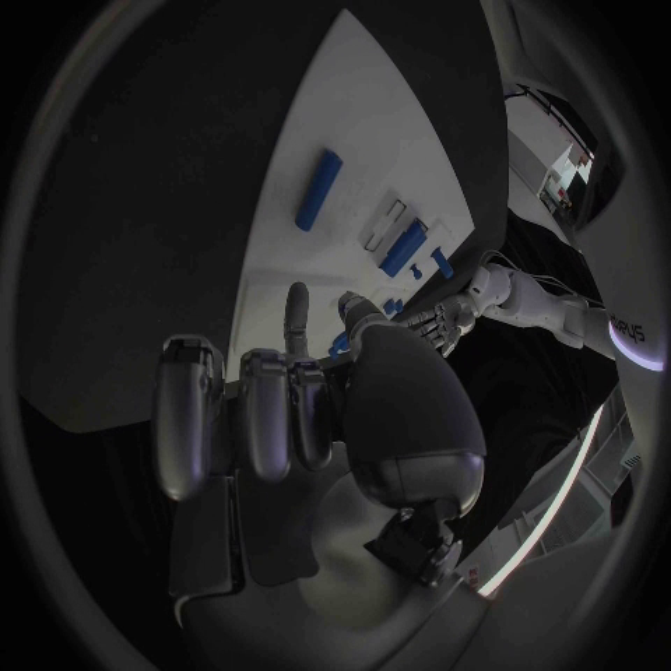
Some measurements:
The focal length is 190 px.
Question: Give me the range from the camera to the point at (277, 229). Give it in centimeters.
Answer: 14.1

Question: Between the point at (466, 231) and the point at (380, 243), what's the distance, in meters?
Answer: 0.251

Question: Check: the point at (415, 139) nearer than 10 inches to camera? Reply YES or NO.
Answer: YES

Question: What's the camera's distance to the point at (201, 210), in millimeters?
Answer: 100

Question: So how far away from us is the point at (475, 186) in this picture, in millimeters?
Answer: 202

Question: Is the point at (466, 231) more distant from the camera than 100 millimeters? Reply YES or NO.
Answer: YES

